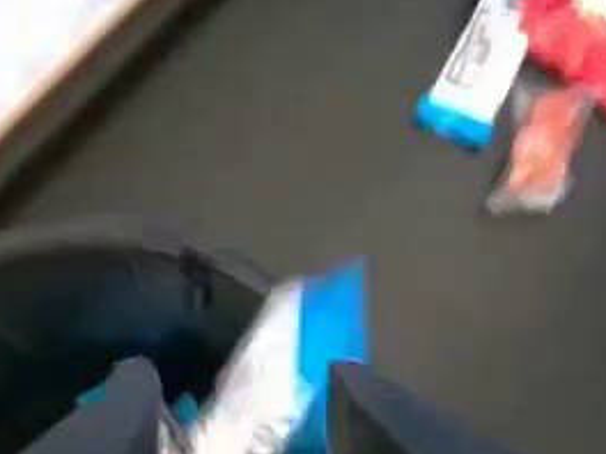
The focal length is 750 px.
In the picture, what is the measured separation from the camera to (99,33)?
34.7cm

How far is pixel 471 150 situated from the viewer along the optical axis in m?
0.352

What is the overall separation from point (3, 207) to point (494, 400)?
0.227 meters

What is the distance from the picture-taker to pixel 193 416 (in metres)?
0.289

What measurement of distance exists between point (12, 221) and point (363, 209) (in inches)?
6.33

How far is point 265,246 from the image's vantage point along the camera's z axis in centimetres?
33.2

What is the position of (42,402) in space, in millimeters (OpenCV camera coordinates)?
(-95, 64, 257)

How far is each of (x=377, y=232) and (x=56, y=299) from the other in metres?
0.161

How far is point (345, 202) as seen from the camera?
0.341 metres

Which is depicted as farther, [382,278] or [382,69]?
[382,69]

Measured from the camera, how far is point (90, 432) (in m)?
0.075

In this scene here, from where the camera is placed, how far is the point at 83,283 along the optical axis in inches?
8.32

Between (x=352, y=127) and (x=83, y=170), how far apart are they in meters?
0.126

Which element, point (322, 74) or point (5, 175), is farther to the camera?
point (322, 74)

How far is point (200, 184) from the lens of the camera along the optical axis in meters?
0.342

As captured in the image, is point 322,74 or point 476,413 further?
point 322,74

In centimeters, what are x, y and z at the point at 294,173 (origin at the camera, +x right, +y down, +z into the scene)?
(-0.5, -2.4, 34.5)

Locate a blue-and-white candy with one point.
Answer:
[269, 384]
